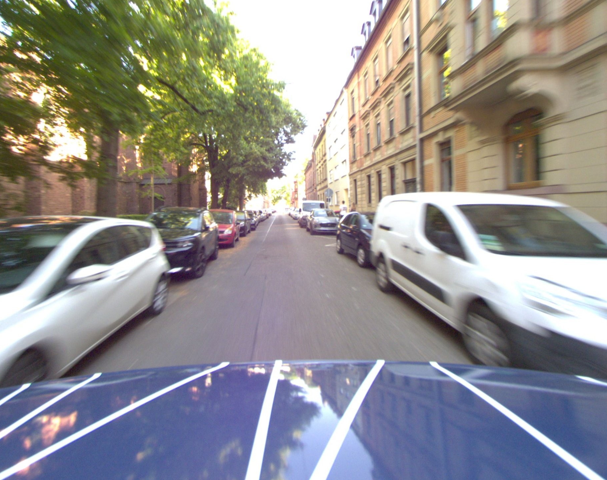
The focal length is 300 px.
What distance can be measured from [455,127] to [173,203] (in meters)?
35.5

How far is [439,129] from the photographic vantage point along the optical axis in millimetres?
11539

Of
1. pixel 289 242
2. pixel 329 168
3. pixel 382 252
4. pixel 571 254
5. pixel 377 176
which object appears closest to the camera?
pixel 571 254

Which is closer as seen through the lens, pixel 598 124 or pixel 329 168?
pixel 598 124

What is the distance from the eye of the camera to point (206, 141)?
29005 millimetres

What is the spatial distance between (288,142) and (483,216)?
26.8 metres

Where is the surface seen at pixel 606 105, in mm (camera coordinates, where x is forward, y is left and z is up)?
(5957, -5675, 2544)

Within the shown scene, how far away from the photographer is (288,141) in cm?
2869

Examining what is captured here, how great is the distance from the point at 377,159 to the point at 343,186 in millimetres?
10267

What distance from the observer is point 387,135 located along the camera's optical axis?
17.3 metres

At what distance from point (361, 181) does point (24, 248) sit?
21778 mm

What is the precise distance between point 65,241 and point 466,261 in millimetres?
4185

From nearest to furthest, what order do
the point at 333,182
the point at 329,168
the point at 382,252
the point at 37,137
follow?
1. the point at 382,252
2. the point at 37,137
3. the point at 333,182
4. the point at 329,168

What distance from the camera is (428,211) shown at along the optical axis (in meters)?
4.27

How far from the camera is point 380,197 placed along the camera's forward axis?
19.8 m

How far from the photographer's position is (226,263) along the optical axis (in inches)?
380

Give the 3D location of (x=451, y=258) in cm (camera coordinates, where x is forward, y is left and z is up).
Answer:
(361, -165, -19)

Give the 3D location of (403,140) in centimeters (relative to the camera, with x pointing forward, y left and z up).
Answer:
(1509, -495, 500)

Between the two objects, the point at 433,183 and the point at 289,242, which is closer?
the point at 433,183

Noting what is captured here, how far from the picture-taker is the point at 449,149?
1175cm

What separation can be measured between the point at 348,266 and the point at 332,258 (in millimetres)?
1473

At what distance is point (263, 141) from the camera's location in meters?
26.4

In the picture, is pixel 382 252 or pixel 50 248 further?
pixel 382 252
